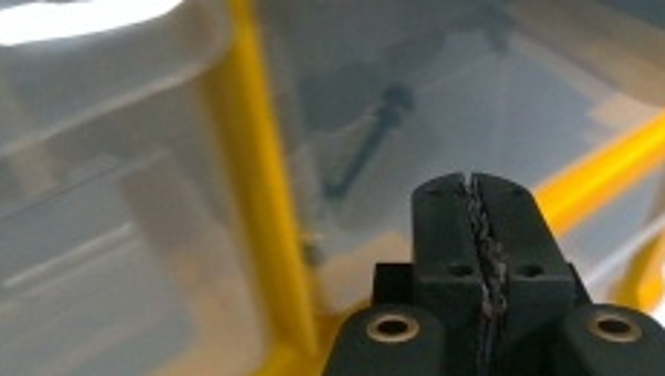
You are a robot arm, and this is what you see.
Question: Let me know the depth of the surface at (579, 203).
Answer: 13.8 cm

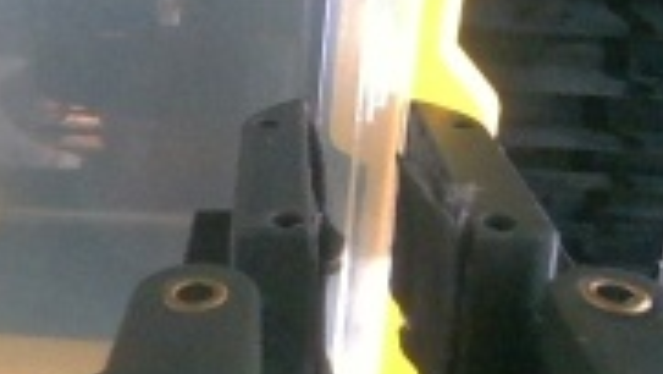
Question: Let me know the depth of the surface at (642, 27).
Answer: 200.5 cm

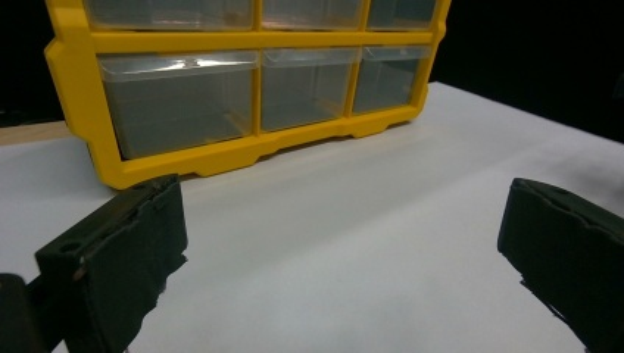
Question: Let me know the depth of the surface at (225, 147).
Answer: 29.0 cm

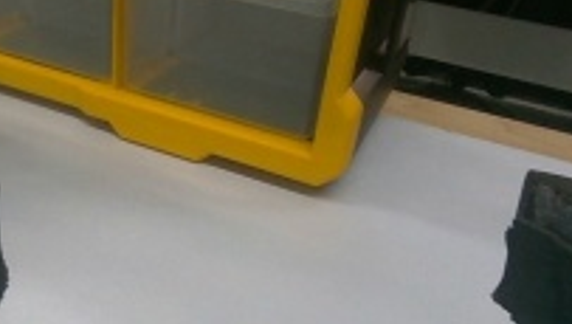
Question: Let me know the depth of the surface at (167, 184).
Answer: 30.8 cm

